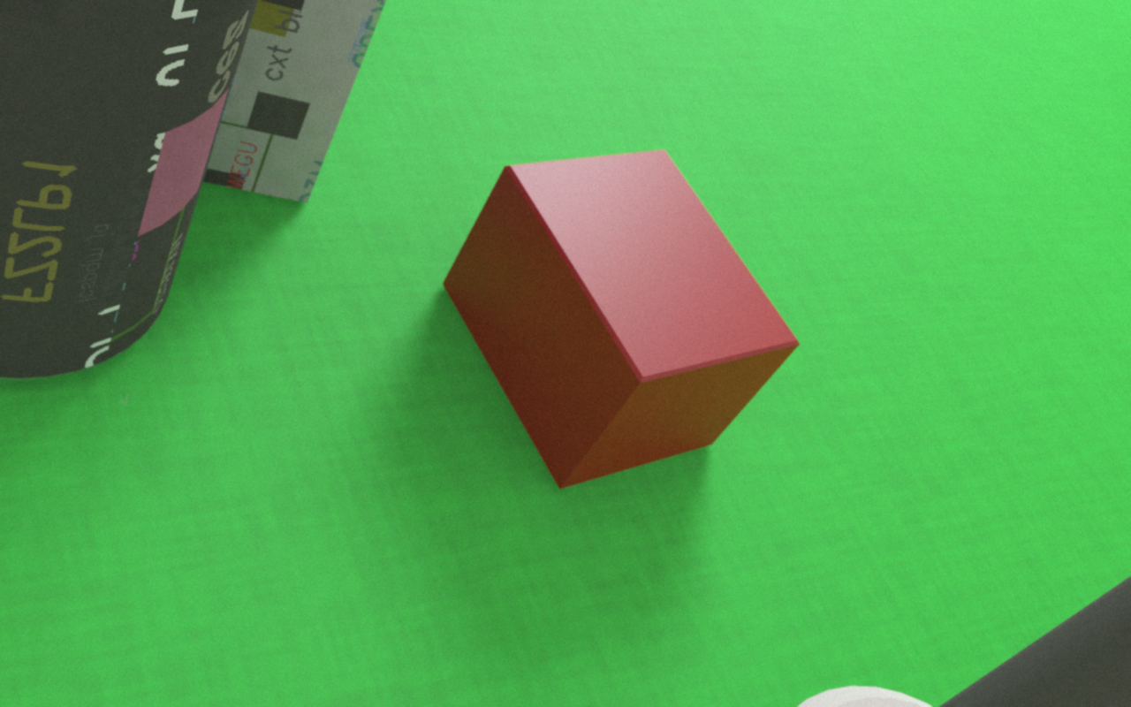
I'm wondering whether the box @ column 613, row 312 is less wide than 10 centimeters. Reply YES or NO.
YES
Please tell me the depth of the box @ column 613, row 312 as seen from the camera. No need to be exact. Reply in plain English.
The depth is 28 centimeters.
